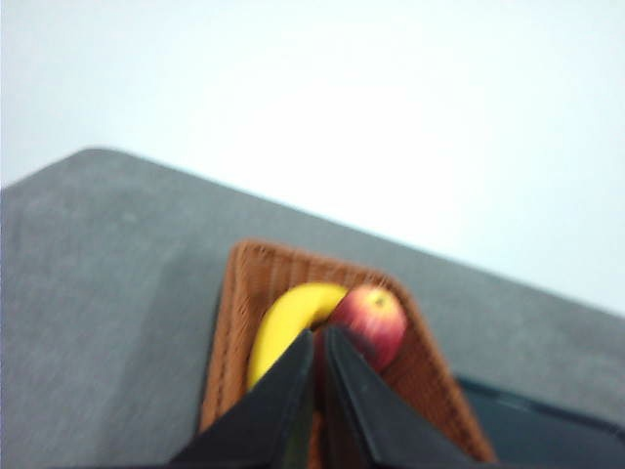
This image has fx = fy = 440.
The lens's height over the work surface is 10.5 in.
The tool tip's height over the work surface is 7.7 in.
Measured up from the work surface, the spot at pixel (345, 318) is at 2.4 in.
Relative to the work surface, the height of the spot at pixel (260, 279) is 1.1 in.
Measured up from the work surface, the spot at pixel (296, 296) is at 1.9 in.
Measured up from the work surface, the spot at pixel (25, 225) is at 0.0 in.
